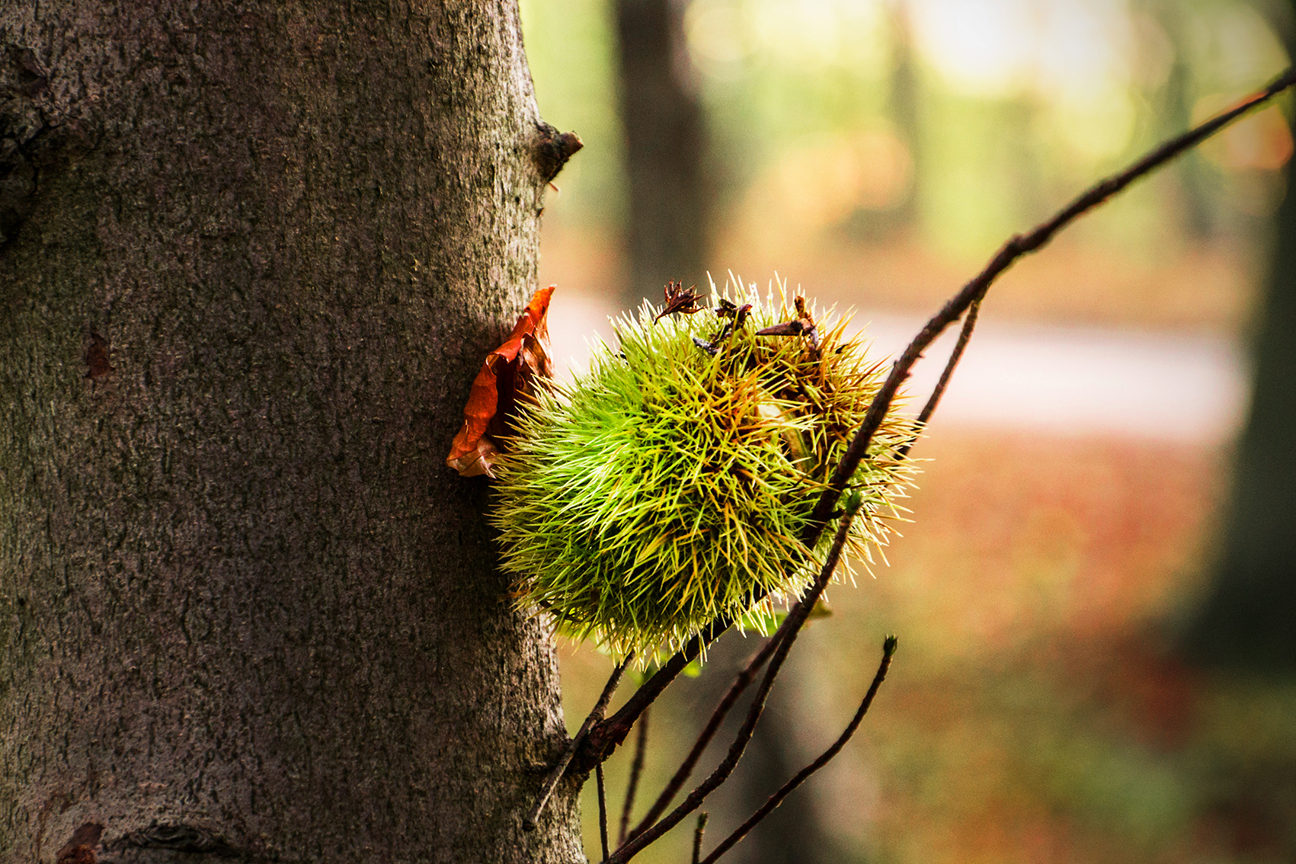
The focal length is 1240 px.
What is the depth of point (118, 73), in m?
0.195
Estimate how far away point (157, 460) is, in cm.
19.6
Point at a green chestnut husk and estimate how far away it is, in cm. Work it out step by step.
Position in the image: (693, 472)
Endpoints: (512, 572), (884, 370)
Span in the image = √((884 − 512)² + (572 − 370)²) = 423 px
Actual span ≈ 7.1 cm
Depth = focal length × actual span / span in the image = 1240 × 7.1 / 423 = 20.8 cm
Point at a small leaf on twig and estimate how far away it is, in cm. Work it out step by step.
Position in the image: (502, 389)
Endpoints: (461, 474), (552, 286)
Span in the image = √((552 − 461)² + (474 − 286)²) = 209 px
Actual span ≈ 3.6 cm
Depth = focal length × actual span / span in the image = 1240 × 3.6 / 209 = 21.4 cm
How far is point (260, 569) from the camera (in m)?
0.197
